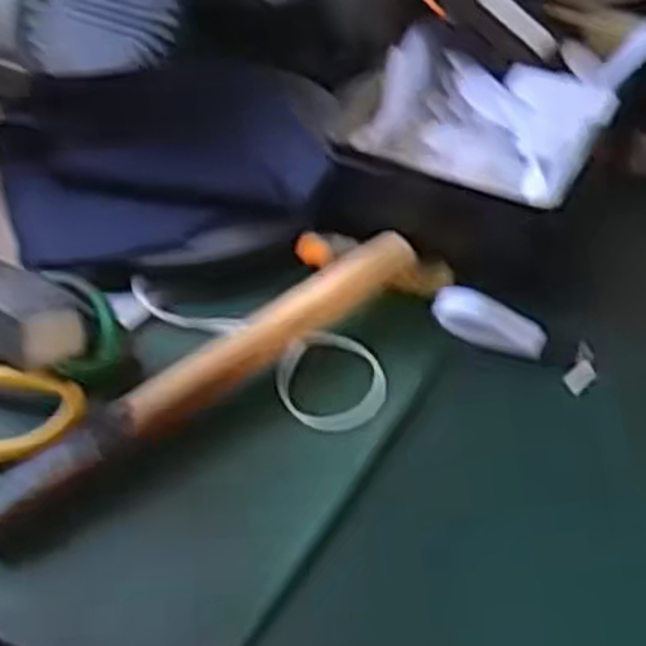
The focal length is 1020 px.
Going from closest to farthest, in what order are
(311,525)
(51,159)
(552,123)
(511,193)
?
(311,525), (511,193), (552,123), (51,159)

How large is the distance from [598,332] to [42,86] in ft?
1.275

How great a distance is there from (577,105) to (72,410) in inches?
13.39

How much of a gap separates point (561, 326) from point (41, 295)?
27.3 cm

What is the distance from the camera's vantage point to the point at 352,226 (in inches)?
23.43

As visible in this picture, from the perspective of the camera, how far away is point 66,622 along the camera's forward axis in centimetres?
46.1

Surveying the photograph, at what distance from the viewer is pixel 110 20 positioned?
70.2 cm

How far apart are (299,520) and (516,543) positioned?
0.331 ft

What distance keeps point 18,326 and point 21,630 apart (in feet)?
0.451

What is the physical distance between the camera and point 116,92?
2.372 feet

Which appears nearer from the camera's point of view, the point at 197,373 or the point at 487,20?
the point at 197,373

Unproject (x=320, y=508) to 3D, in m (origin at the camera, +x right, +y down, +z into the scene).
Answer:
(-0.001, 0.087, 0.491)

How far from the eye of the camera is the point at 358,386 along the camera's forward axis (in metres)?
0.539

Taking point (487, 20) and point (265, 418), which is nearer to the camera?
point (265, 418)

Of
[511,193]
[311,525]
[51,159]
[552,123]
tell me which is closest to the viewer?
[311,525]

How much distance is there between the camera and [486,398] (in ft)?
1.731

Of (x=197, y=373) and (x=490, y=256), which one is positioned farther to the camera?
(x=490, y=256)

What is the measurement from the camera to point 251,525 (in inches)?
19.12

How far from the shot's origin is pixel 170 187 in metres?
0.643

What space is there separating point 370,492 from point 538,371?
0.372 ft

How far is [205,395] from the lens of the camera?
527 millimetres

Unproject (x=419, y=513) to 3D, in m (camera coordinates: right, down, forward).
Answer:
(0.046, 0.090, 0.489)

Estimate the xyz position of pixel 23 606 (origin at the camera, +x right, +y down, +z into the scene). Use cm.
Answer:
(-13.0, 12.3, 46.9)
